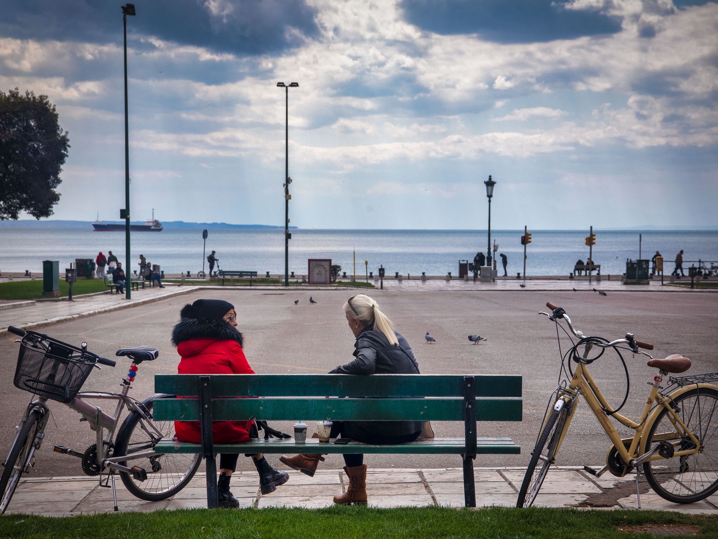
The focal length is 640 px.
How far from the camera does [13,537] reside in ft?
12.0

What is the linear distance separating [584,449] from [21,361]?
5.03 meters

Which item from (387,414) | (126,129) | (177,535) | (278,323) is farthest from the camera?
(126,129)

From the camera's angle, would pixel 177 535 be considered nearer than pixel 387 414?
Yes

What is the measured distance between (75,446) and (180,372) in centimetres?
252

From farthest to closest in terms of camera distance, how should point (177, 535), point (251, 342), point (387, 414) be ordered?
1. point (251, 342)
2. point (387, 414)
3. point (177, 535)

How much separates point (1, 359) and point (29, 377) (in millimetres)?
8313

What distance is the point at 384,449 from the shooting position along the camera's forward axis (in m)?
4.34

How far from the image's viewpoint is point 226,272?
37.4m

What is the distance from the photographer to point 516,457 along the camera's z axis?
20.2 ft

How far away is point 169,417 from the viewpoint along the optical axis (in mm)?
4296

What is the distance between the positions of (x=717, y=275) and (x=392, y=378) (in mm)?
48549

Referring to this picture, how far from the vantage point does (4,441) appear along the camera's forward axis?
21.4 ft

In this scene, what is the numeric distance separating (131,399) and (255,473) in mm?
1289

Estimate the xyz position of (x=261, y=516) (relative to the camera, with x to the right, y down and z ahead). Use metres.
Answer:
(-0.60, 1.53, 3.98)

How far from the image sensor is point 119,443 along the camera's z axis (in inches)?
190

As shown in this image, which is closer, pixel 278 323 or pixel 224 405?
pixel 224 405

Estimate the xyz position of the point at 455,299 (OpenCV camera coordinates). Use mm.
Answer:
(4059, 1243, 26862)

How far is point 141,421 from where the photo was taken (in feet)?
16.1

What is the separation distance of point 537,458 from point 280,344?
9.38 meters

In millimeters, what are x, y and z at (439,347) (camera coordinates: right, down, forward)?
(1606, 1555, 12738)

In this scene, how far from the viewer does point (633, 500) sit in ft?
15.4
